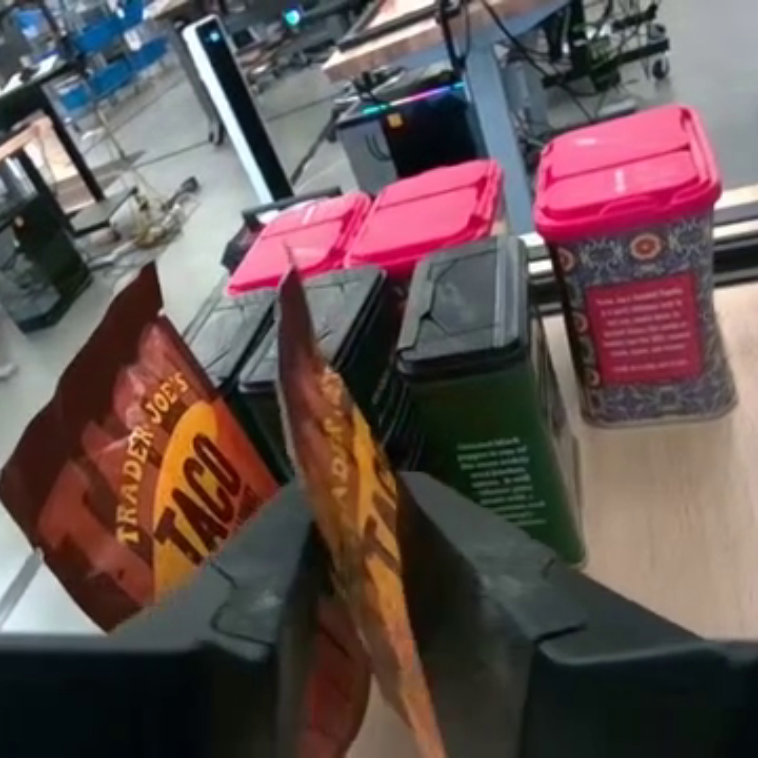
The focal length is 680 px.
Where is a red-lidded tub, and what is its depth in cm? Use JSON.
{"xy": [628, 177], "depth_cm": 19.1}
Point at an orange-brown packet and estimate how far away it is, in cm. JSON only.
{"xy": [352, 470], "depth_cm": 10.2}
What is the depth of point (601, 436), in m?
0.229
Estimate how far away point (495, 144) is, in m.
1.928
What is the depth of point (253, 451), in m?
0.191
